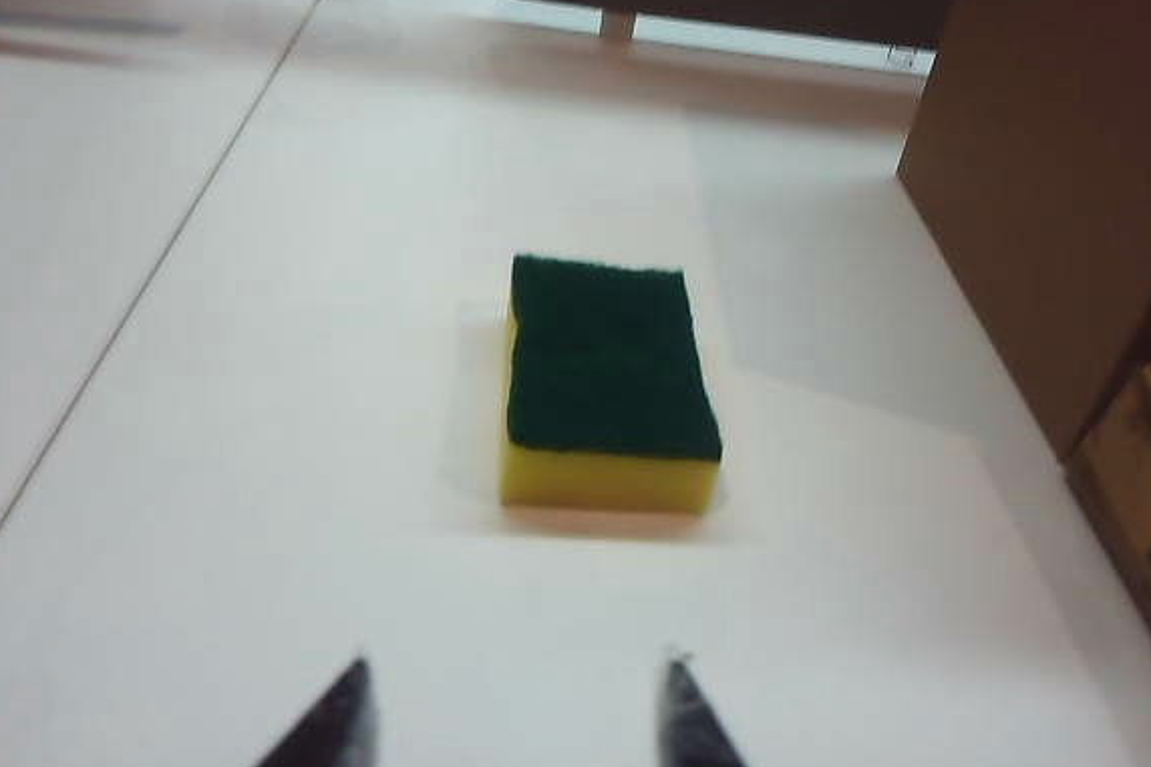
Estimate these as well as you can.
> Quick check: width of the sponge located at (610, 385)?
roughly 6.8 cm
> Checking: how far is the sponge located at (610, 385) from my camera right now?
The depth is 30.8 cm.
